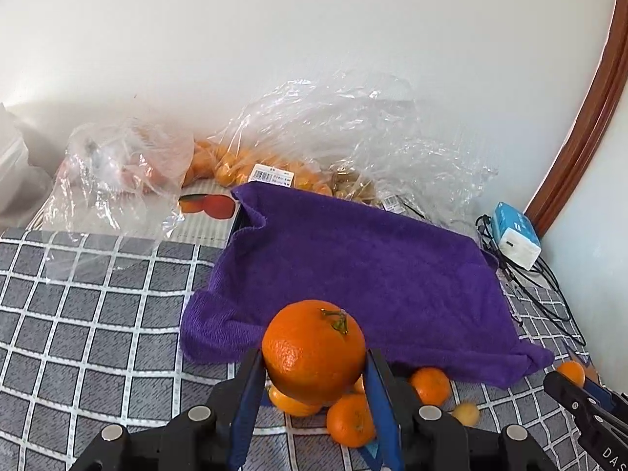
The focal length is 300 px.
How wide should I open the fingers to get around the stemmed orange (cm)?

4.0 centimetres.

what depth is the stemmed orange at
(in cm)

10.4 centimetres.

